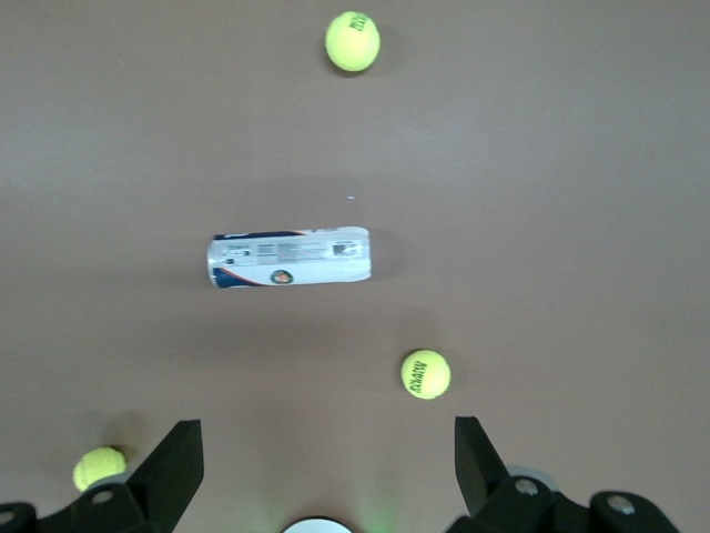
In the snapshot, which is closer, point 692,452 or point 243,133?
point 243,133

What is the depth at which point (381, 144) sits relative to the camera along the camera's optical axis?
1.973 ft

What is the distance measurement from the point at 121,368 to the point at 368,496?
0.443 metres

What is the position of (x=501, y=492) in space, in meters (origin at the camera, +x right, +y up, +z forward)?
(0.036, -0.055, 0.105)

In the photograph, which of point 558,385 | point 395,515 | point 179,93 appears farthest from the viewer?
point 395,515

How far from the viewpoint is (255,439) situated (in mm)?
679

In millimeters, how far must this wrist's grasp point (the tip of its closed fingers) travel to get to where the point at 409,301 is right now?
482

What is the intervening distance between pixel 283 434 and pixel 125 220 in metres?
0.404

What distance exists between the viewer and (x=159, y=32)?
580 mm

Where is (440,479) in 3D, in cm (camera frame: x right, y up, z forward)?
(13.4, -33.9, 68.6)

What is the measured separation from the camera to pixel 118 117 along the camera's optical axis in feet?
1.966

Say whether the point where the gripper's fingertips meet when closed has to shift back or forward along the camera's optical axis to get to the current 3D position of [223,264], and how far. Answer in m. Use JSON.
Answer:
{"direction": "forward", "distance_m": 0.392}

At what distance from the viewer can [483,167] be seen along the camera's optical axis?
0.604 meters

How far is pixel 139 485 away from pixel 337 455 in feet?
2.027

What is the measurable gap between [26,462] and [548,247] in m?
0.887

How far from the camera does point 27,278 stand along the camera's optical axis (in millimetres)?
640

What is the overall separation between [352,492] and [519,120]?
62.3cm

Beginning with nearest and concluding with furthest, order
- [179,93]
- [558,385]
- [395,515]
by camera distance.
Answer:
[179,93] → [558,385] → [395,515]

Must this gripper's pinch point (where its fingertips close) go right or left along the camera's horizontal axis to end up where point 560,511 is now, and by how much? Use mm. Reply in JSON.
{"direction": "right", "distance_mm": 59}

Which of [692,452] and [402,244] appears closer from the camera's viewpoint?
[402,244]

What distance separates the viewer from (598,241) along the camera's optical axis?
619 millimetres

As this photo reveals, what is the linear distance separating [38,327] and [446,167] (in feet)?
2.165

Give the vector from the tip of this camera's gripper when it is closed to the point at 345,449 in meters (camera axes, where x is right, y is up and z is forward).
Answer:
(-0.008, -0.227, 0.516)

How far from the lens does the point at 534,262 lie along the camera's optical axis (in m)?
0.626

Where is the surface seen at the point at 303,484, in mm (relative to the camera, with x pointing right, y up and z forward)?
(-88, -350, 691)

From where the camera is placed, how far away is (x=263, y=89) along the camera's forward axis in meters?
0.591

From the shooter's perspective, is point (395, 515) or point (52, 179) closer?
point (52, 179)
